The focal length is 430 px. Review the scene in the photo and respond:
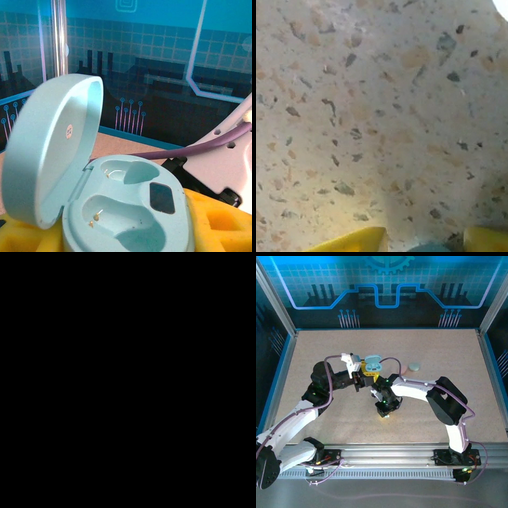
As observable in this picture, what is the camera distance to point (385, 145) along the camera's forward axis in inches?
3.36

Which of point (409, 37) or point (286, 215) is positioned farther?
point (286, 215)

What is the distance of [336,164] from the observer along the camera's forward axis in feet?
0.302

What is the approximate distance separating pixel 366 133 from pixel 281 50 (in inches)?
0.90

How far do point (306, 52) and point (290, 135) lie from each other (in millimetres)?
20

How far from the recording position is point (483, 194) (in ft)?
0.277

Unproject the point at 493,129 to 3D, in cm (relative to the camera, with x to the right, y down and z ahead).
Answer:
(2.0, 0.1, 7.6)

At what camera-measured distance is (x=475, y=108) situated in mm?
75

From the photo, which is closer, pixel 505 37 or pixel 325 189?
pixel 505 37

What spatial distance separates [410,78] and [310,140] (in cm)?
2.7

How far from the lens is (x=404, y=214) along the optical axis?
0.093m

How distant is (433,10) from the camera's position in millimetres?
68

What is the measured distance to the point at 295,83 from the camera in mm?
84

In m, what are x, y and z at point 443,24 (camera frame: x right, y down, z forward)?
(0.010, -0.017, 0.069)

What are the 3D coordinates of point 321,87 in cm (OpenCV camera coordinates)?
(-1.2, -0.8, 8.3)

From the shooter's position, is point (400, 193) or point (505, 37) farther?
point (400, 193)

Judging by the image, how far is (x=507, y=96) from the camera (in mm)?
72

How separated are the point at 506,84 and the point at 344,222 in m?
0.051

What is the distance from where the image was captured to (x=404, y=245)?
9.9 cm

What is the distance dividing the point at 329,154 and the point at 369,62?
24 mm

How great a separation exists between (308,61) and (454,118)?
2.9cm
